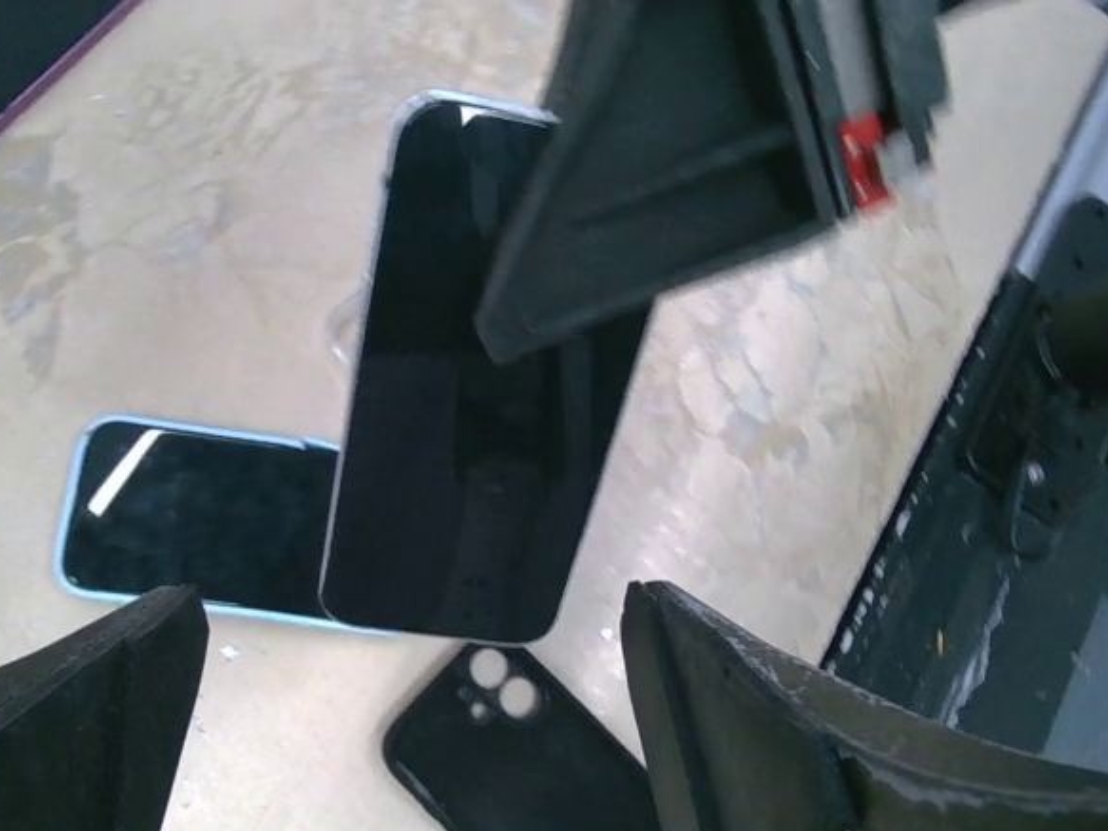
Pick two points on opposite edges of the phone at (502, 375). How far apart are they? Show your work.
True size: about 6.8 cm
Opposite edges: (357, 351), (623, 396)
Size in pixels = sqrt((623 - 357)^2 + (396 - 351)^2) = 270 px
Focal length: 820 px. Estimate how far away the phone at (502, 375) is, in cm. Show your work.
Distance from the camera = focal length * true size / size in pixels = 820 * 6.8 / 270 = 20.7 cm
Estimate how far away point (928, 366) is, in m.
0.437
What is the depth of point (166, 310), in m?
0.361
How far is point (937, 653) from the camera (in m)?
0.397
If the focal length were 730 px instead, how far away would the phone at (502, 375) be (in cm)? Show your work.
Distance from the camera = focal length * true size / size in pixels = 730 * 6.8 / 270 = 18.4 cm
